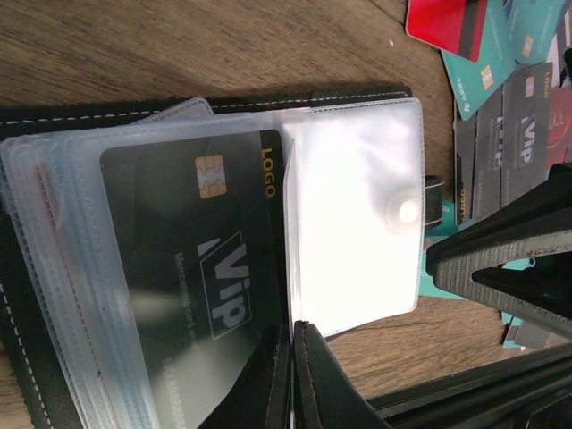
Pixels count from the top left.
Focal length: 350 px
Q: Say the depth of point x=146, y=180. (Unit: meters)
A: 0.084m
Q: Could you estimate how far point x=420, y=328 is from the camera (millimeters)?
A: 202mm
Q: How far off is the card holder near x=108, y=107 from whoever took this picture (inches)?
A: 3.7in
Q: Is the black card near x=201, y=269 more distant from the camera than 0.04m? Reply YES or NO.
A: YES
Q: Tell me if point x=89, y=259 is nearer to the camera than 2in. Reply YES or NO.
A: NO
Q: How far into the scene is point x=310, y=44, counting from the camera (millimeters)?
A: 123mm
